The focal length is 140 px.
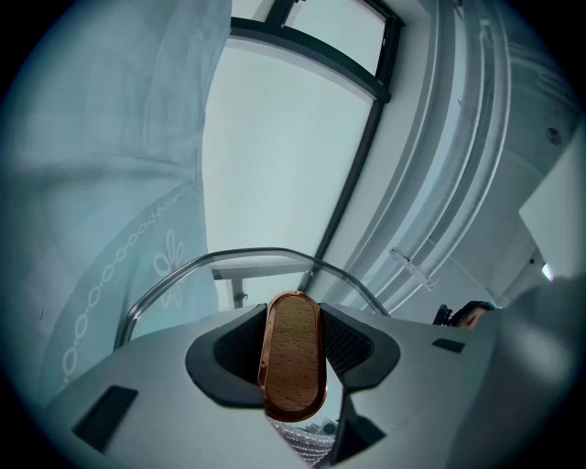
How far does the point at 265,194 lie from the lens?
948mm

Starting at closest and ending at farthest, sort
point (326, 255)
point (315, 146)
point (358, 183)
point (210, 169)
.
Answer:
point (210, 169) < point (315, 146) < point (358, 183) < point (326, 255)

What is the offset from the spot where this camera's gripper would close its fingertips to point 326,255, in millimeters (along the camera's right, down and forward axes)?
(353, 162, 1356)

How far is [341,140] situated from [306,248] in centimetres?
104.1

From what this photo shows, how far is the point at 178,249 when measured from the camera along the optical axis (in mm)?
257

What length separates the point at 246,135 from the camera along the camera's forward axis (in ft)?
2.231

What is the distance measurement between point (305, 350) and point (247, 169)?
36.50 inches

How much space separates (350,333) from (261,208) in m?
1.002

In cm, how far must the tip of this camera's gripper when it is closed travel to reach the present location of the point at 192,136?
43.0

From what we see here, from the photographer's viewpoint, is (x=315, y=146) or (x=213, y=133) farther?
(x=315, y=146)

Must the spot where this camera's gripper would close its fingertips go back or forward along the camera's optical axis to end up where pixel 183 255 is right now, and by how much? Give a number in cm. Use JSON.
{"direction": "forward", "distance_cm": 18.2}

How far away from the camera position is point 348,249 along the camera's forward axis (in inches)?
46.23

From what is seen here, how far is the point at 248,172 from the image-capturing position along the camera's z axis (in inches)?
32.10

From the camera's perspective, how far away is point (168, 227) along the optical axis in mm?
209

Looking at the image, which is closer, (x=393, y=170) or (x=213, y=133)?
(x=213, y=133)

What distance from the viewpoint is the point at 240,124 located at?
630mm

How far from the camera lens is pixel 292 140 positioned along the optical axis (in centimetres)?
78.6

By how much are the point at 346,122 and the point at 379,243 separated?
1.036 m

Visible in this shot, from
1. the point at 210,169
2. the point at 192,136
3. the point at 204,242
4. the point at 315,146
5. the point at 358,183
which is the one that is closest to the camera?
the point at 192,136

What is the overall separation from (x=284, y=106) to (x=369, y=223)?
1.000 metres

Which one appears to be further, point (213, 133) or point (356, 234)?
point (356, 234)

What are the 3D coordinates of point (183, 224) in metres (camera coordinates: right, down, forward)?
(-0.275, -0.026, 0.293)

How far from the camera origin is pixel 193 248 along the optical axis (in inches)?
15.23

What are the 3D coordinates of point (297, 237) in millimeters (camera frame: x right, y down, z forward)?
(37, 23, 1297)

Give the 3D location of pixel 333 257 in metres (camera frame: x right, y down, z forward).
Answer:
(0.409, 0.228, 1.349)

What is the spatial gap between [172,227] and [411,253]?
1.326 metres

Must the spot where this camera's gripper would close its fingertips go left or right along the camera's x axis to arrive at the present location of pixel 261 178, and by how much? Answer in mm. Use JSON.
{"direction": "left", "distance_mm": 219}
